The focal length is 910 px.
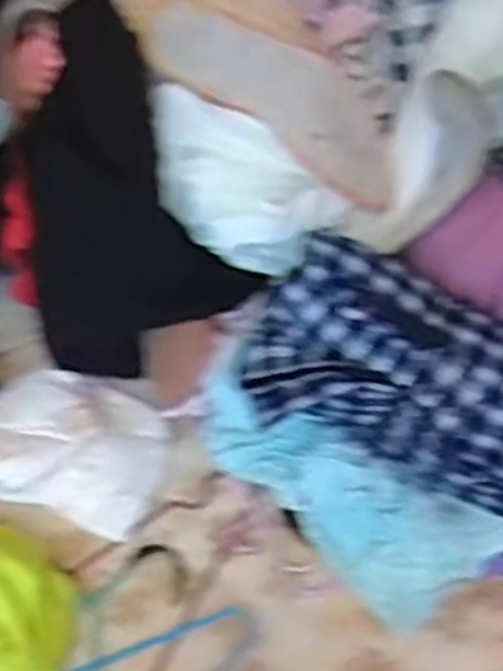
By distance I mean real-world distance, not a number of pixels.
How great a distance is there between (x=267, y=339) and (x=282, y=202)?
13.0 centimetres

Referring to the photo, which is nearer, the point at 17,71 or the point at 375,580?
the point at 375,580

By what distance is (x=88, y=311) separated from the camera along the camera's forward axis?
0.708 metres

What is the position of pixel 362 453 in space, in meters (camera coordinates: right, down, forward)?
(0.076, 0.082, 0.625)

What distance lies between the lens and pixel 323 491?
2.024ft

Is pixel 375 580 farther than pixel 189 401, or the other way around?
pixel 189 401

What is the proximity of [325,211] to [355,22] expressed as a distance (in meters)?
0.213

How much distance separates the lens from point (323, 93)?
28.18 inches

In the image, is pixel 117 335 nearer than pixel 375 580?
No

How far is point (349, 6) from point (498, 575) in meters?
0.500

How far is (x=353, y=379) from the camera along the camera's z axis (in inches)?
23.03

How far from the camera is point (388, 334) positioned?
58.0 cm

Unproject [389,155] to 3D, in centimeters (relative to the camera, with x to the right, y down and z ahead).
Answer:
(10.9, -14.0, 76.2)

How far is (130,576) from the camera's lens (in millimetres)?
631

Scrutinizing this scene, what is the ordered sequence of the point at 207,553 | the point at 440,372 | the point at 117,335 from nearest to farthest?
the point at 440,372 < the point at 207,553 < the point at 117,335

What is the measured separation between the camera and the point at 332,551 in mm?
622

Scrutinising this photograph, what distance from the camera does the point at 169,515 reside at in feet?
2.172

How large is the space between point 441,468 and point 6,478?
0.307 metres

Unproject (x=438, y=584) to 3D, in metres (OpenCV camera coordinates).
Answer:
(0.127, 0.169, 0.605)

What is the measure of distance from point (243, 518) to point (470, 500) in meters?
0.161

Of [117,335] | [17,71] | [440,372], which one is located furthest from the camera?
[17,71]

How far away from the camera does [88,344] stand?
71.7 centimetres

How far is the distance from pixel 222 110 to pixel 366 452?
0.890 feet
